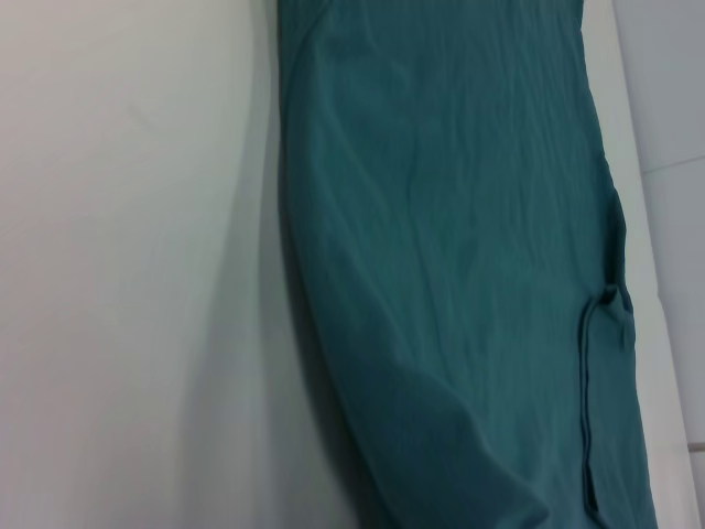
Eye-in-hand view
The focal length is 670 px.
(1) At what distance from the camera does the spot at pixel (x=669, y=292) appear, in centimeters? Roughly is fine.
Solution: 88 cm
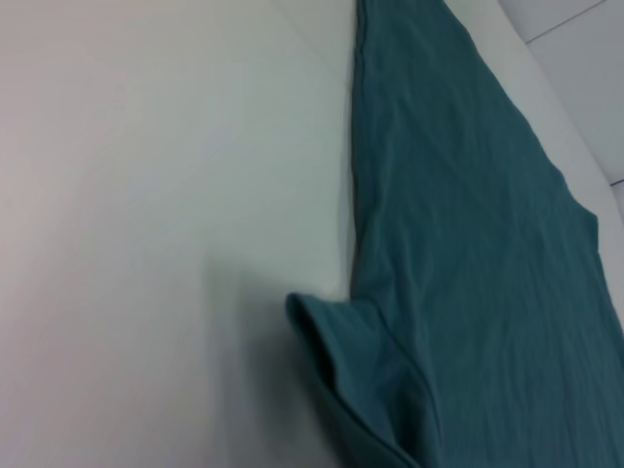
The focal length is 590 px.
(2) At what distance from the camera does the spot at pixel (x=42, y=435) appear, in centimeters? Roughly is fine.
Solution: 14 cm
